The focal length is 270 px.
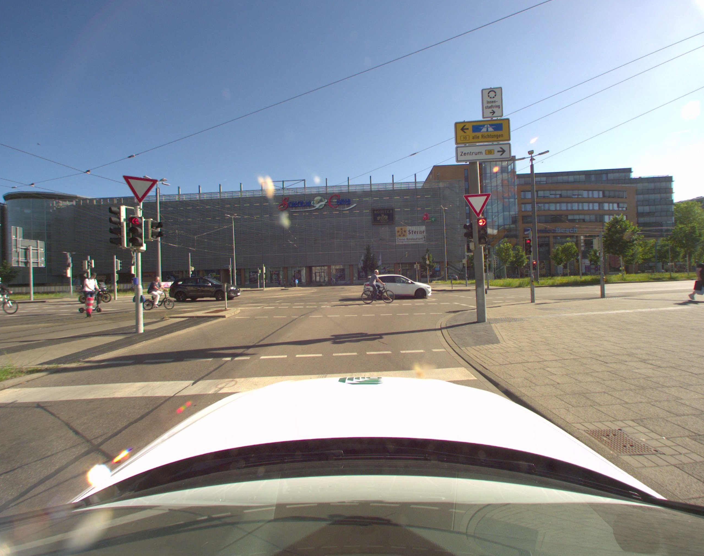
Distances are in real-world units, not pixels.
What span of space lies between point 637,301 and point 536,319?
7.19 metres

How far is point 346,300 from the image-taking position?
1620 cm

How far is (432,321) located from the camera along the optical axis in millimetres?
8821

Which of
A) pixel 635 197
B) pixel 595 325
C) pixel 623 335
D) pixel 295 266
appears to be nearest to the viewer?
pixel 623 335

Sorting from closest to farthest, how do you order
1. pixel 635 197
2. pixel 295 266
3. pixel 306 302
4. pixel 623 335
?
pixel 623 335, pixel 306 302, pixel 295 266, pixel 635 197

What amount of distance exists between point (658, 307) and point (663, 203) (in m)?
99.9

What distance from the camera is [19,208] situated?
6780 cm

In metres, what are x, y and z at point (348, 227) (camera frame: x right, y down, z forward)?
(-0.84, -11.84, 63.03)

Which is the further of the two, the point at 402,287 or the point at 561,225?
the point at 561,225

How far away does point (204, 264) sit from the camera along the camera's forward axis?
2603 inches

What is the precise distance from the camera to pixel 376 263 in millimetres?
54070

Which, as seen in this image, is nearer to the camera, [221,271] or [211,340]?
[211,340]

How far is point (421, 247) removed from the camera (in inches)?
2438

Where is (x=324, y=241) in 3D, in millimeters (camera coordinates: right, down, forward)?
(-6530, -8592, 63528)

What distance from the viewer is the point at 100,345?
6.10 m

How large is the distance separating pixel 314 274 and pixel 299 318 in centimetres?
5717

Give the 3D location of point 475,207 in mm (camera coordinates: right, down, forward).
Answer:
(3844, -2184, 8206)

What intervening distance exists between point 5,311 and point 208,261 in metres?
55.3

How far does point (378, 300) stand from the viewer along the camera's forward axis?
47.4 ft

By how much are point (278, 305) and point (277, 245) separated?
5339 centimetres

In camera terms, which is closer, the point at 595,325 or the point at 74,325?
the point at 595,325

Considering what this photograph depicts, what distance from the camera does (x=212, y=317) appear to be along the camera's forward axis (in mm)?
10136

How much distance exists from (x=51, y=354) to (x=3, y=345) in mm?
2207
